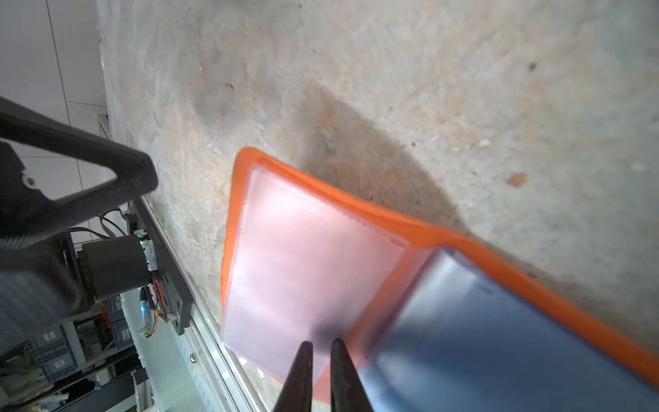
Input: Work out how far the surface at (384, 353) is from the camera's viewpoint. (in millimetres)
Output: 81 millimetres
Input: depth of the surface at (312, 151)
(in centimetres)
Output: 10.5 centimetres
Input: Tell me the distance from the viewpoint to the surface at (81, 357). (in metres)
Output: 1.935 metres
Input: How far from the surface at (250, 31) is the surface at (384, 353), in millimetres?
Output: 152 millimetres
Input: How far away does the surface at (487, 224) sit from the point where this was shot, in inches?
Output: 2.6 inches
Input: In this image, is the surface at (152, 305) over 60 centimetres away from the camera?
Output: no
